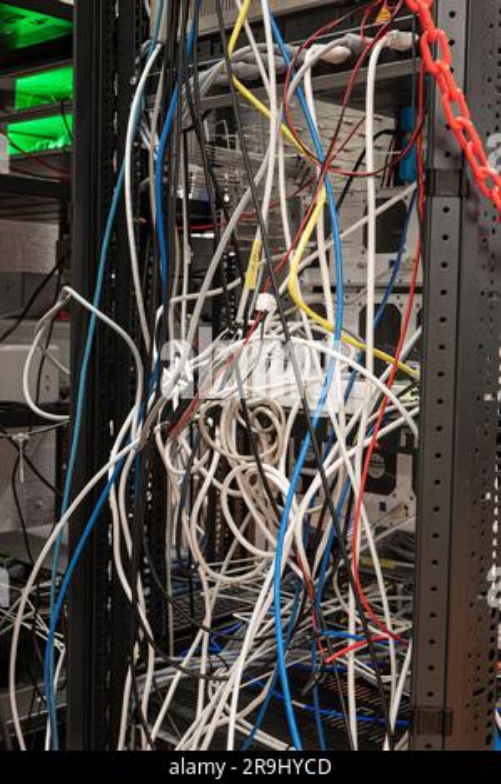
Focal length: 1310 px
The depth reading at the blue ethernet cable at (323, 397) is 7ft.
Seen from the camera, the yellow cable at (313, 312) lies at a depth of 7ft.
